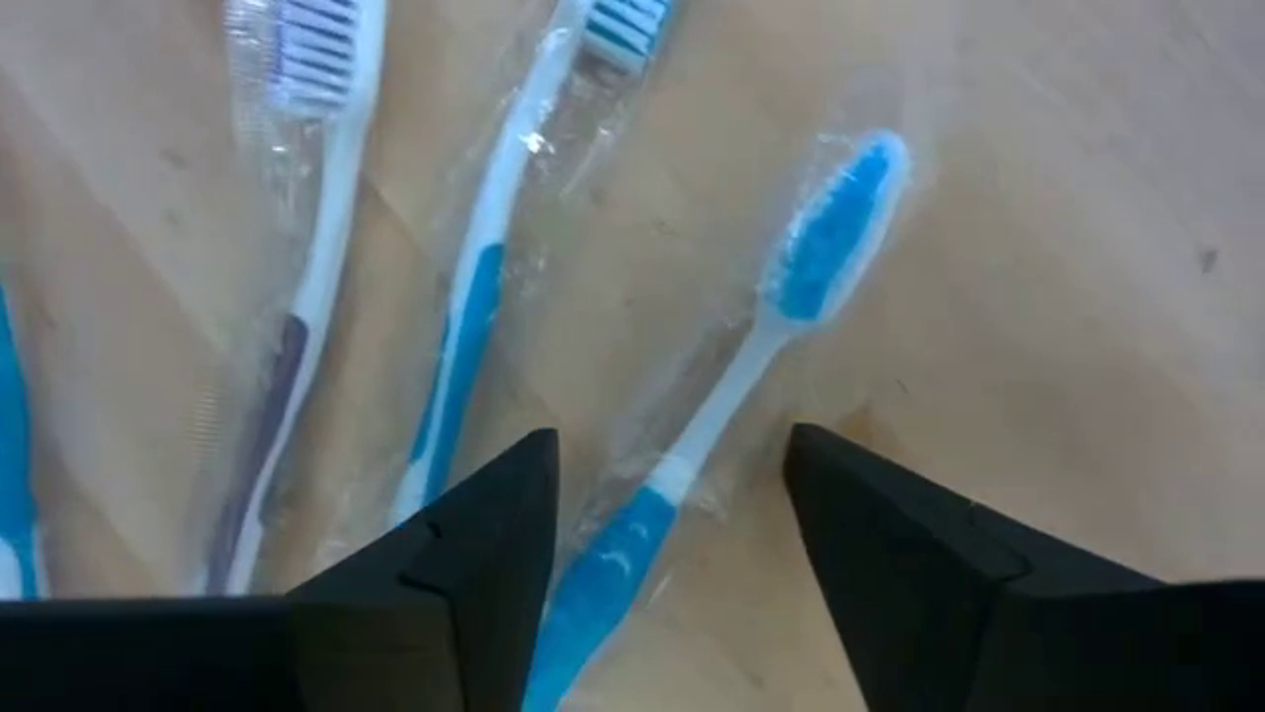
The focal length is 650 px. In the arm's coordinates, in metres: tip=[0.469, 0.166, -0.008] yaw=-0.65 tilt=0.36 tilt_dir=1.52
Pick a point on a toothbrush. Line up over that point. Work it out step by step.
Toothbrush: pixel (833, 244)
Spot straight below the gripper: (692, 460)
Error right in the picture ≈ 0.021 m
Error up in the picture ≈ 0.035 m
Picture right, in the arm's axes = (cos(yaw), sin(yaw)) = (cos(-0.65), sin(-0.65)) = (0.796, -0.605)
Picture up, in the arm's axes = (-sin(yaw), cos(yaw)) = (0.605, 0.796)
Move = error right × picture right + error up × picture up = 0.021 × (0.796, -0.605) + 0.035 × (0.605, 0.796) = (0.038, 0.015) m
Goal = tip + move = (0.469, 0.166) + (0.038, 0.015) = (0.507, 0.181) m
Distance to move = √(0.038² + 0.015²) = 0.041 m
Lined up before the move (within 0.02 m)? 0.041 ≥ 0.02, so no
